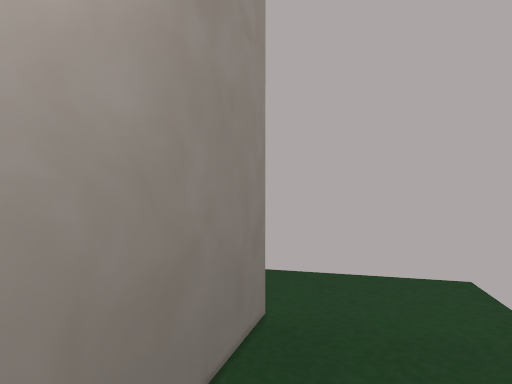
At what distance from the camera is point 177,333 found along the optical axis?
3.574ft

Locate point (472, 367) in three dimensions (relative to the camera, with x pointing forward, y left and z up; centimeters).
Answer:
(144.5, -93.9, -76.2)

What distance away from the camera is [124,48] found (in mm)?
847

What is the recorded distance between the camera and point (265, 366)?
1.450 m

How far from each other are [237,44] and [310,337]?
61.30 inches

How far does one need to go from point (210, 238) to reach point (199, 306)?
261 mm

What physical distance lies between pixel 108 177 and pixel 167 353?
59.1 centimetres

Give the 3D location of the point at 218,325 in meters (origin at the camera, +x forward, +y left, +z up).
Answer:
(1.414, 0.159, -0.567)

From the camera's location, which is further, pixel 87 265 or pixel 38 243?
pixel 87 265

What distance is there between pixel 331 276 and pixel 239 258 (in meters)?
1.787

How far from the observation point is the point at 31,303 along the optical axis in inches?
23.63

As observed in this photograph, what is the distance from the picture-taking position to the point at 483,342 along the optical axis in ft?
5.585

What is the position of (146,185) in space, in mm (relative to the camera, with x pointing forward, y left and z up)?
(933, 307, 18)

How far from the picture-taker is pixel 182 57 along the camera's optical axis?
1132 millimetres

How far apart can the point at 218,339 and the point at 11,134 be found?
114.3 centimetres

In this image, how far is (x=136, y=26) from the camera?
89.4 centimetres

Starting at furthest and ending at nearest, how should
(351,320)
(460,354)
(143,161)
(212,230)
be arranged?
(351,320) > (460,354) > (212,230) > (143,161)

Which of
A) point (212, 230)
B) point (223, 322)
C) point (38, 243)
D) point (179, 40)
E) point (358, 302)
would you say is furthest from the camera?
point (358, 302)

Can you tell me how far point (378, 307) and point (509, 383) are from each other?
95.9cm

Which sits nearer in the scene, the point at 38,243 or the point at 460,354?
the point at 38,243

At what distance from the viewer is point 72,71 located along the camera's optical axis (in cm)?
69.1

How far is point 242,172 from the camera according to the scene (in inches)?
67.99

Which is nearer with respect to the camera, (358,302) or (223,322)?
(223,322)
